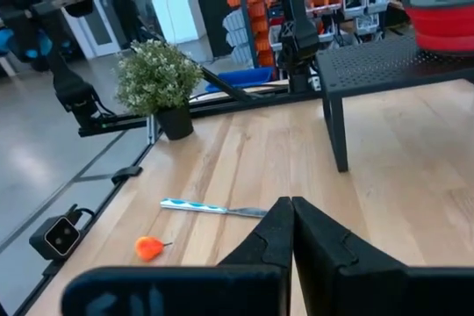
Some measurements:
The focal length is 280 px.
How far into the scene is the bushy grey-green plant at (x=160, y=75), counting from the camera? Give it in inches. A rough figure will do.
22 in
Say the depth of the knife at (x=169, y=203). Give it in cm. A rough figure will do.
45 cm
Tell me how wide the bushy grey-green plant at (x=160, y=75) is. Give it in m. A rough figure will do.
0.16 m
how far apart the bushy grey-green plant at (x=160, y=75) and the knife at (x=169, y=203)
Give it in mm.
261 mm
